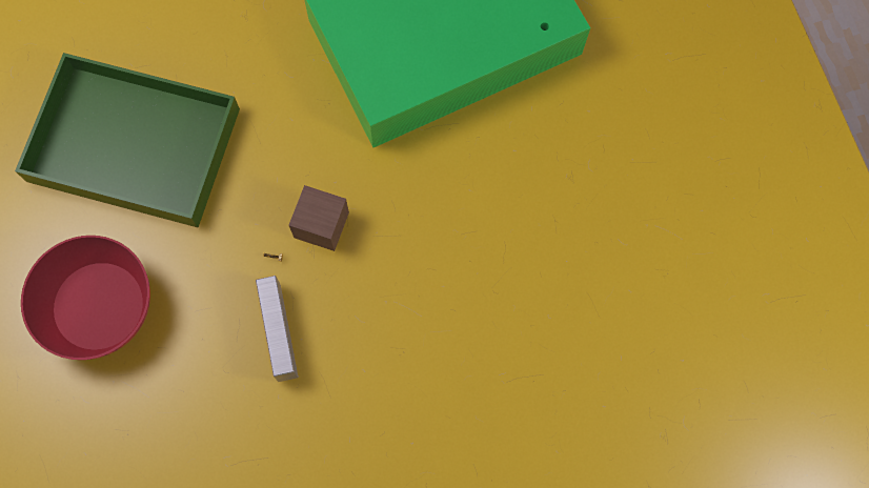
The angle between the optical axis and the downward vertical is 16 degrees.
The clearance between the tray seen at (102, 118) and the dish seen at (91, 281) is 4 cm.
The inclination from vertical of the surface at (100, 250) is 23 degrees.
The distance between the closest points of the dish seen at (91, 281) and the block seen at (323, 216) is 12 cm.
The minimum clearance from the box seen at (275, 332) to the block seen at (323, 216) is 4 cm.
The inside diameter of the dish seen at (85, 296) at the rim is 10 cm.
